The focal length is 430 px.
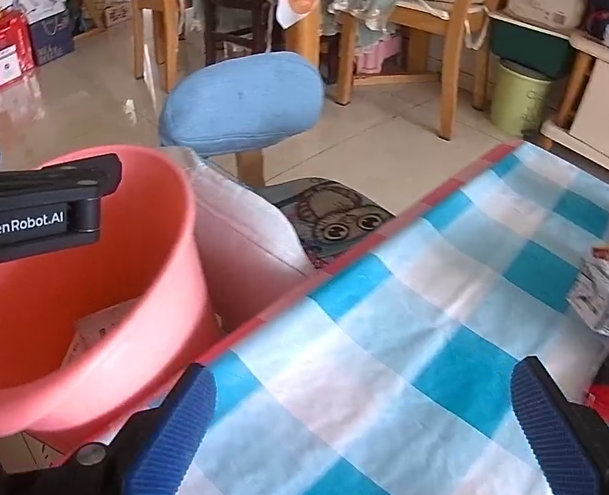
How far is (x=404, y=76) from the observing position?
5.470 ft

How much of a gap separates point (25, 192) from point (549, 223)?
14.39 inches

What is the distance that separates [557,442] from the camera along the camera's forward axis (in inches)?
2.93

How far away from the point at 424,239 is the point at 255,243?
0.12m

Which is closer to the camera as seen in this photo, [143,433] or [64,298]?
[143,433]

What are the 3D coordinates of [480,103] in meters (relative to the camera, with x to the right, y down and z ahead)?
(0.678, -0.575, 1.488)

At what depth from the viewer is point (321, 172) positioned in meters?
1.20

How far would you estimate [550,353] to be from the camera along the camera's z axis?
0.23 metres

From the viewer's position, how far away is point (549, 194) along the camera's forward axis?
0.35 m

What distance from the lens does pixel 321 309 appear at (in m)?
0.25

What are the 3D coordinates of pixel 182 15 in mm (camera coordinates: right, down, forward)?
(-526, -932, 1485)

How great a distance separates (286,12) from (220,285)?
43.14 inches

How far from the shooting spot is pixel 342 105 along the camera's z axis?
1518 millimetres

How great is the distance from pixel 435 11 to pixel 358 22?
0.30 meters

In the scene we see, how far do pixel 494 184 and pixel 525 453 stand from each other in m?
0.25

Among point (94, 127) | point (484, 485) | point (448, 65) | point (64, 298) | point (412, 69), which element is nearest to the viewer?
point (484, 485)

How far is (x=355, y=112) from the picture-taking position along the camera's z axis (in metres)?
1.48

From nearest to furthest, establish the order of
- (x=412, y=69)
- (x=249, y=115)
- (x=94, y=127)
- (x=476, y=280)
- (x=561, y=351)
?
(x=561, y=351), (x=476, y=280), (x=249, y=115), (x=94, y=127), (x=412, y=69)

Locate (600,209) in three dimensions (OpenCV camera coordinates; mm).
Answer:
(286, -38, 337)

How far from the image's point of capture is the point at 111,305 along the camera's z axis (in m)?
0.38

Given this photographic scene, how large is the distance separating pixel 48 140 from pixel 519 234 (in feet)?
5.67

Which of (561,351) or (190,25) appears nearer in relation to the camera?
(561,351)
